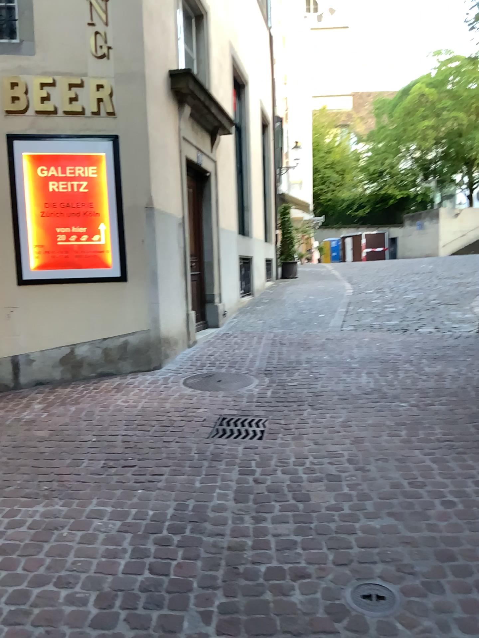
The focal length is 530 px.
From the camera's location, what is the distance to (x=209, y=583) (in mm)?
2082

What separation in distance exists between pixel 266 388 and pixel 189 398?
0.71 meters

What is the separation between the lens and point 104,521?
254 centimetres

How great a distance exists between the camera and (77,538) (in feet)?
7.79

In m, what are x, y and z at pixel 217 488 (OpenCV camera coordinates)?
(-0.12, 0.96, 2.89)

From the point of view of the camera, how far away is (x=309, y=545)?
7.56ft

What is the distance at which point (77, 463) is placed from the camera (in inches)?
128

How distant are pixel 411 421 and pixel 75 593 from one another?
100 inches

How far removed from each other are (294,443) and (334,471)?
506 mm

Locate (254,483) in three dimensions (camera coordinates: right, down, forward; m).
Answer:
(0.09, 0.95, 2.94)

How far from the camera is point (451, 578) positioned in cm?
204

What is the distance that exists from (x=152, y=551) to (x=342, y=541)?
0.83 meters

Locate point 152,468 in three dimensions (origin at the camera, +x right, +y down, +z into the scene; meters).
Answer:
(-0.51, 0.93, 3.16)

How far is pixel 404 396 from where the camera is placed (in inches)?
170

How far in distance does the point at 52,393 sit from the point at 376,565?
3658 mm

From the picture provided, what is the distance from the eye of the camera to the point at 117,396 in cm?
480

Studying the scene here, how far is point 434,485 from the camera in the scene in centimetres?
278
